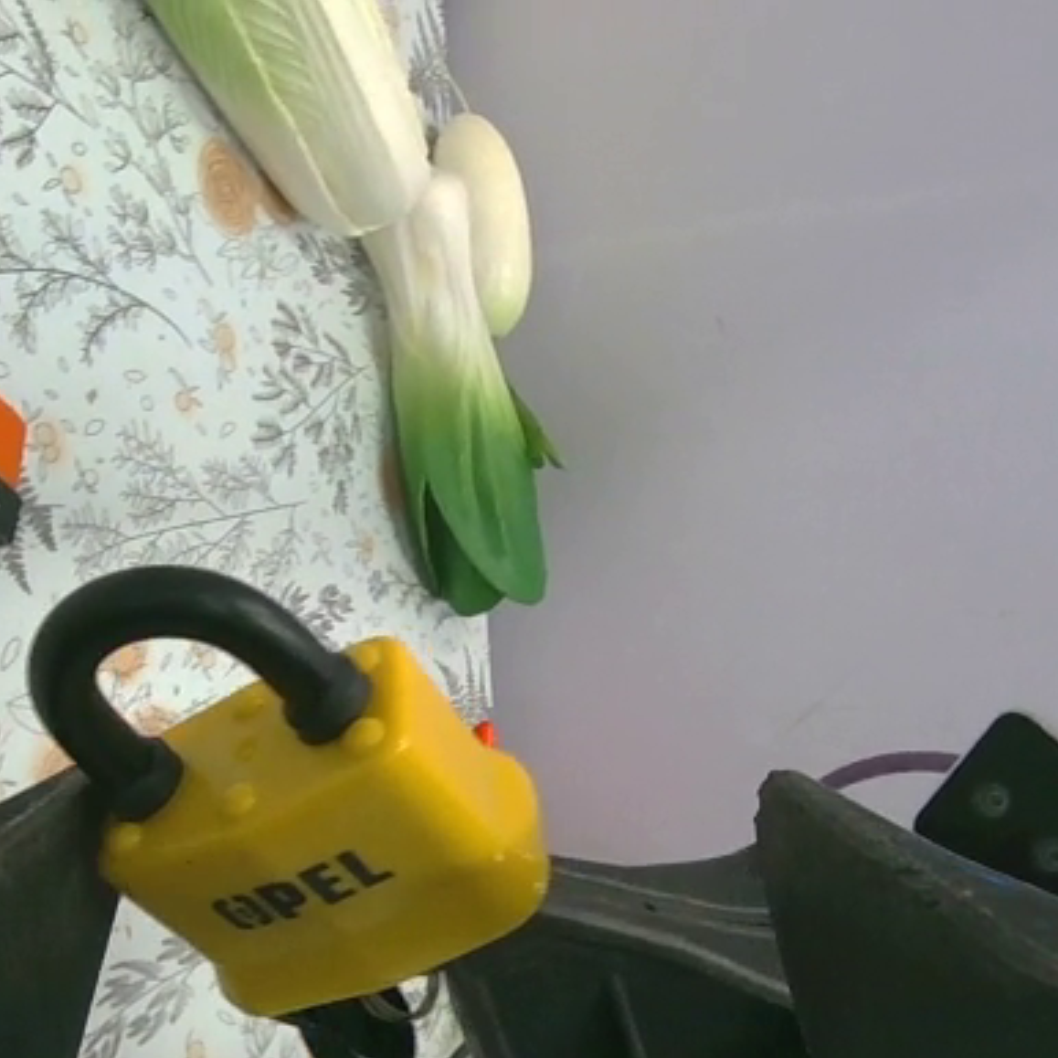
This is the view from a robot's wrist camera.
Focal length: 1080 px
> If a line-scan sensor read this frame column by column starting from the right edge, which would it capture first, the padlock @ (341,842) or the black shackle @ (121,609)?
The padlock
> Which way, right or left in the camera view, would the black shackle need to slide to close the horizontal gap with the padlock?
Right
